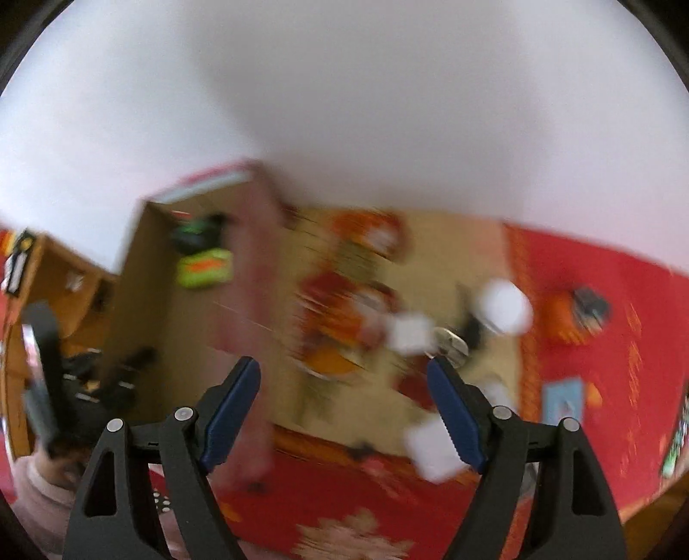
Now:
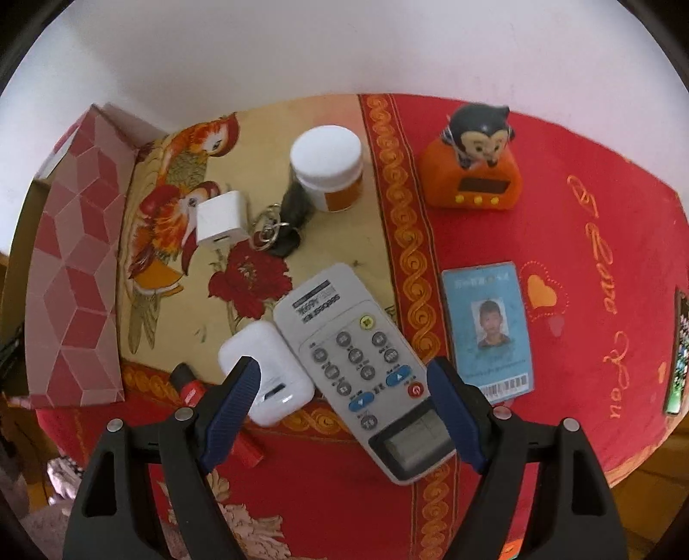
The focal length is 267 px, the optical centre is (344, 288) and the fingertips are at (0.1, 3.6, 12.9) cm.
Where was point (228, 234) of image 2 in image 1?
[419, 348]
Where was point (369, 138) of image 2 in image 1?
[513, 275]
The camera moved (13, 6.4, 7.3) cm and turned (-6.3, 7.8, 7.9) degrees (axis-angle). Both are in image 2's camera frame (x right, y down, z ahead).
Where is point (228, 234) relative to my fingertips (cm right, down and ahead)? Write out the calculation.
Match in image 1: (419, 348)
Lens distortion: too large to triangulate
Depth by eye ≈ 18.5 cm
Right of the camera ≈ -8.8 cm
Down from the camera ≈ -4.1 cm
Offset = (right, down, depth) − fingertips = (-8.8, -4.1, 18.5) − (0.1, 3.6, 12.9) = (-8.9, -7.7, 5.6) cm
Between the fingers? no
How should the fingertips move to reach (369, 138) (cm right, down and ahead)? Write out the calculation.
Match in image 1: (513, 275)
Lens distortion: too large to triangulate
Depth by eye ≈ 20.7 cm
Right of the camera ≈ 2.2 cm
Down from the camera ≈ -13.2 cm
Offset = (right, down, depth) − fingertips = (2.2, -13.2, 20.7) − (0.1, 3.6, 12.9) = (2.1, -16.8, 7.8) cm
Between the fingers? no
